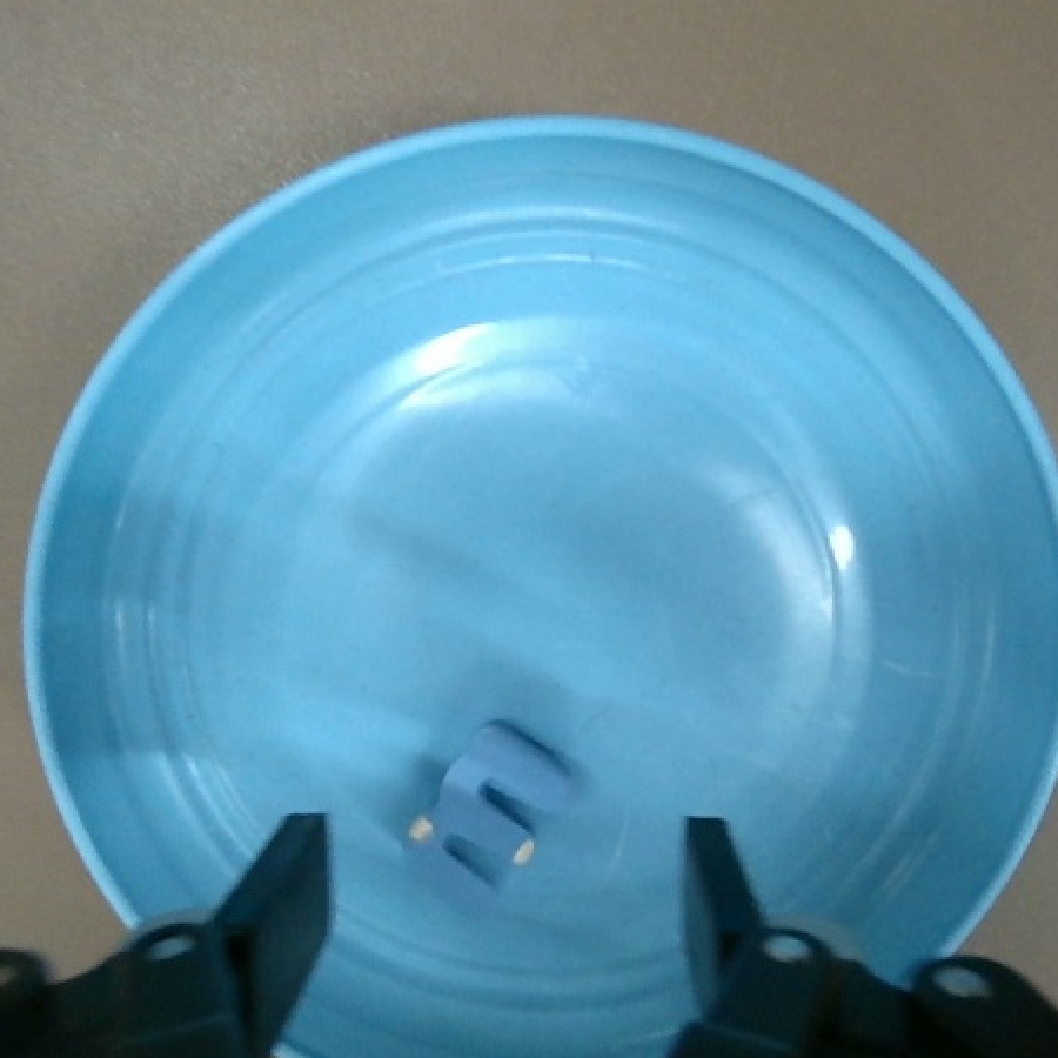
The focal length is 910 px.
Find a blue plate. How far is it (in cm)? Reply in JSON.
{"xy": [577, 431], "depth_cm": 18.6}
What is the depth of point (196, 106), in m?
0.175
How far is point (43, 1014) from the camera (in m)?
0.104
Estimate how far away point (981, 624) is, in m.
0.184
